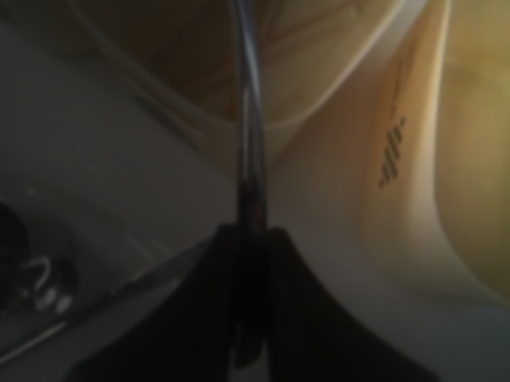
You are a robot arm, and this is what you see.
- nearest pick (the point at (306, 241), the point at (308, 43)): the point at (306, 241)
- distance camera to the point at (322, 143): 368 millimetres
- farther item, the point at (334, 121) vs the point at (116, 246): the point at (334, 121)
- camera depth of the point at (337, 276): 331 millimetres
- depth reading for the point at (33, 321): 304 millimetres
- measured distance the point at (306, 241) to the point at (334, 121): 119 millimetres
